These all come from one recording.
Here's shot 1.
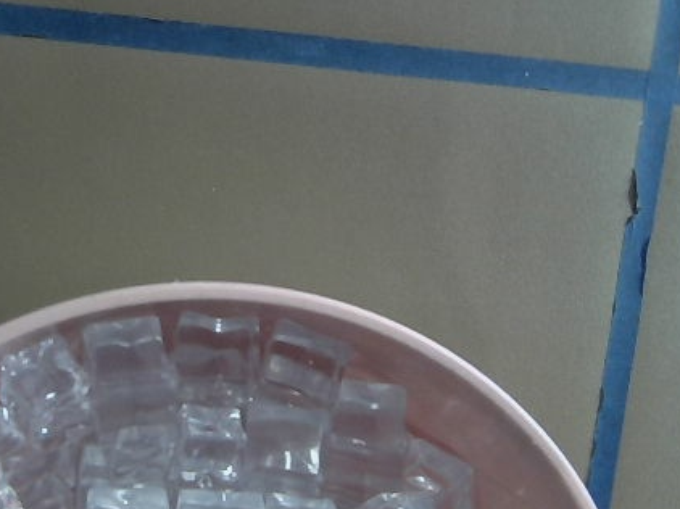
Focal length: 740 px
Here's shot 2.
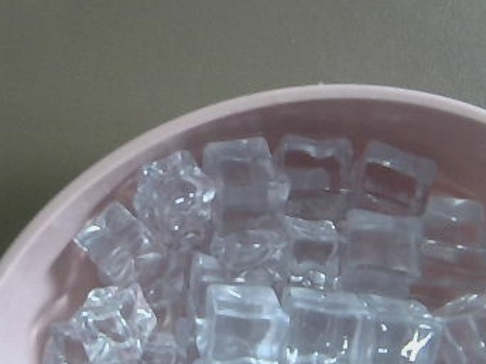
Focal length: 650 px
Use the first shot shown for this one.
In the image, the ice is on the left.
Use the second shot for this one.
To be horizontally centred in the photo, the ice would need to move left.
